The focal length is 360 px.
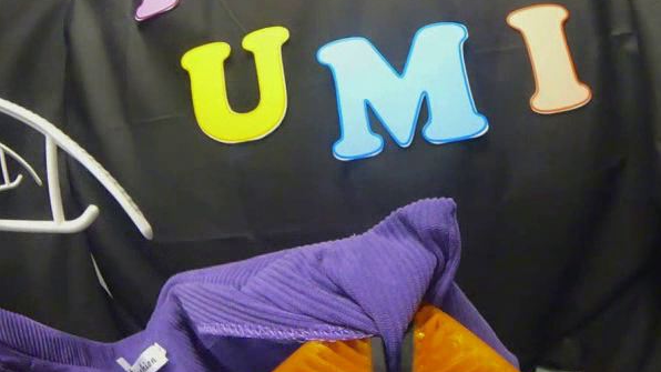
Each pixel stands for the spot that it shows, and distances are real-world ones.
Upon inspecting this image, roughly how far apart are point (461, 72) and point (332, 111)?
27.7 cm

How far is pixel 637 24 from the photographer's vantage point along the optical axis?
0.46 meters

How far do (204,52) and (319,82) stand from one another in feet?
0.96

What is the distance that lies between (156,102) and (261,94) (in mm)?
274

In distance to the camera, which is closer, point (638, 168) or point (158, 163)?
point (638, 168)

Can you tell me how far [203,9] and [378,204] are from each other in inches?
25.57

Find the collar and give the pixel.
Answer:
(143, 367)

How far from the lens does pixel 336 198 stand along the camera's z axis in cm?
73.9

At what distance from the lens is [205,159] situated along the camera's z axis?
763 millimetres

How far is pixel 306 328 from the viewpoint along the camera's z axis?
0.394 feet

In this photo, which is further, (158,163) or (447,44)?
(158,163)

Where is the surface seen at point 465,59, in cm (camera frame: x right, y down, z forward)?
(26.4, -28.2, 62.3)

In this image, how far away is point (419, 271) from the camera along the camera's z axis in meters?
0.13

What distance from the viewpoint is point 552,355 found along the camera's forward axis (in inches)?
32.09

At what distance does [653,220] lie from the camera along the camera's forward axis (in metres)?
0.53

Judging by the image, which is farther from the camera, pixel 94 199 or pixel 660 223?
pixel 94 199

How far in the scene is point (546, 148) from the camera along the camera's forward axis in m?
0.62

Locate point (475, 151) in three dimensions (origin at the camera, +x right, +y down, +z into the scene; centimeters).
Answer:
(28.6, -7.3, 65.8)
